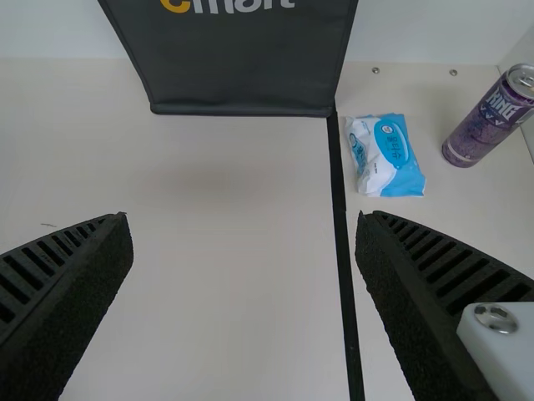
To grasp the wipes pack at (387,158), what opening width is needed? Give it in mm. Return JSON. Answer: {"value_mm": 84}
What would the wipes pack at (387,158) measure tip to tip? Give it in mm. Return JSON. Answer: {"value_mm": 123}
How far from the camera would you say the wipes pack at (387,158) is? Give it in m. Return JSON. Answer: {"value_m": 0.443}
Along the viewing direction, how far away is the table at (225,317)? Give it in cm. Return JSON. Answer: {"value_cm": 40.6}
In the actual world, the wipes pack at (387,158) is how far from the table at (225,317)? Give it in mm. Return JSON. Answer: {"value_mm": 297}
